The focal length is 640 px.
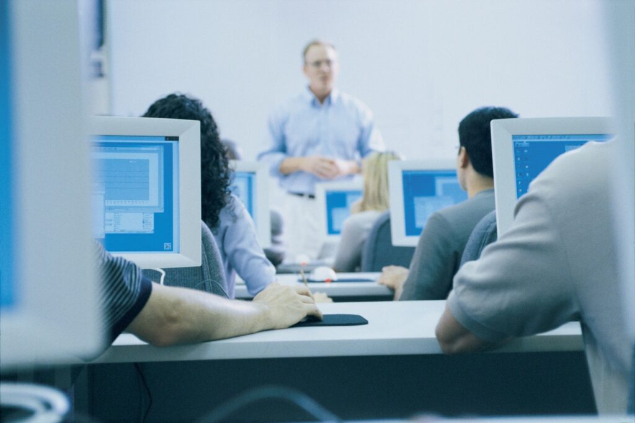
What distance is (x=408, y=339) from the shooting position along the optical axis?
1.09 meters

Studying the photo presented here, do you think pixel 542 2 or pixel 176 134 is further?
pixel 542 2

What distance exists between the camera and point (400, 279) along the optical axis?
238 centimetres

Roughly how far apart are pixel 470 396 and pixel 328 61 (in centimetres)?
396

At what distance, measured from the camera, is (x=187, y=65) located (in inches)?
237

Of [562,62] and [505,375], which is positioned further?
[562,62]

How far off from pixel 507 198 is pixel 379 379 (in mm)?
509

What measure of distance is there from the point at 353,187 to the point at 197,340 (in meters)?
3.35

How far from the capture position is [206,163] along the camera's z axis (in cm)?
193

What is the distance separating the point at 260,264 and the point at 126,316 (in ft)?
3.41

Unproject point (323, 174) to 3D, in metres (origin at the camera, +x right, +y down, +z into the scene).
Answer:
(0.04, -0.27, 4.73)

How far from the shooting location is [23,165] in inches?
17.2

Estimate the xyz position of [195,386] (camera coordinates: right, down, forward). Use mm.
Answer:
(-288, 411, 1500)

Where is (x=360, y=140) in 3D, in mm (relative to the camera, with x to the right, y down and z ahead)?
(358, -593, 5309)

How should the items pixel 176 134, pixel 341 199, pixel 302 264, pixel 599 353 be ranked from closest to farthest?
pixel 599 353 < pixel 176 134 < pixel 302 264 < pixel 341 199

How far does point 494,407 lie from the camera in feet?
4.85

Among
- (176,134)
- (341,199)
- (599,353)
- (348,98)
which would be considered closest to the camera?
(599,353)

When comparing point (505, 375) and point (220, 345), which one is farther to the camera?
point (505, 375)

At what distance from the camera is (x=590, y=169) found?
87 cm

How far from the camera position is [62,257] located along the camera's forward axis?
1.42ft

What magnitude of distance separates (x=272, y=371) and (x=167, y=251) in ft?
1.21

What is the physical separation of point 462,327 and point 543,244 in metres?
0.20

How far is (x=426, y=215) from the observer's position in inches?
103
